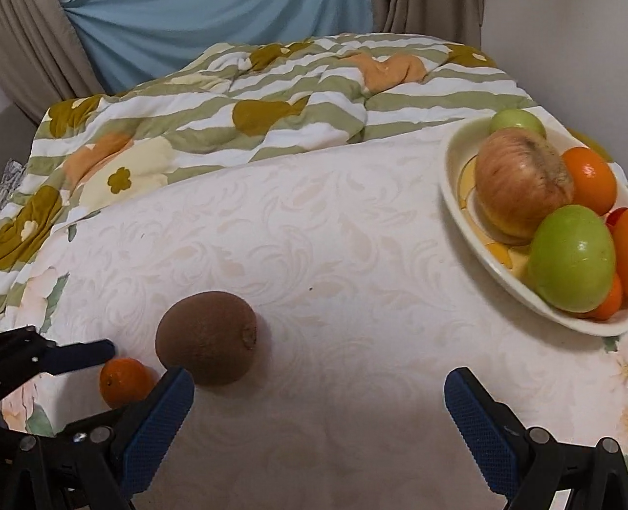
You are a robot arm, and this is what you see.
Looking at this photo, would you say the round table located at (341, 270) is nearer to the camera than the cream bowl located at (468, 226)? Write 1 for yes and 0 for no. 0
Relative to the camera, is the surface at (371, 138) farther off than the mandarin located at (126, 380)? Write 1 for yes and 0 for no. 1
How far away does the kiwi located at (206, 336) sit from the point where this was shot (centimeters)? I'd estimate 13.6 centimeters.
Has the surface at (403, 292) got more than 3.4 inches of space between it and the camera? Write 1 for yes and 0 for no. 1
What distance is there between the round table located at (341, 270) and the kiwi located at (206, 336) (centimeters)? Straight line: 9.1 centimeters.
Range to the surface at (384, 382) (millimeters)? Approximately 146 millimeters.
